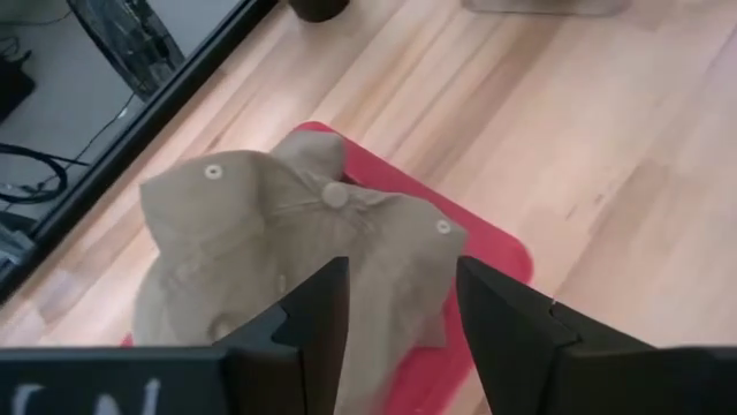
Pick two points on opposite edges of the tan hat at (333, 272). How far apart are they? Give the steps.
Real size ~ 16.6 cm
Edges: (143, 208), (440, 309)
Apparent size = sqrt((440 - 143)**2 + (309 - 208)**2) = 314 px
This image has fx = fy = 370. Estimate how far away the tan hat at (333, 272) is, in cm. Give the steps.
Depth = focal length * real size / apparent size = 370 * 16.6 / 314 = 19.6 cm
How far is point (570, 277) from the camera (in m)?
0.260
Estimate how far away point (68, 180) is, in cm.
149.6
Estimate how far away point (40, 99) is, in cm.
168.5
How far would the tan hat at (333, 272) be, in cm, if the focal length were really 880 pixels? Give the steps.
Depth = focal length * real size / apparent size = 880 * 16.6 / 314 = 46.5 cm
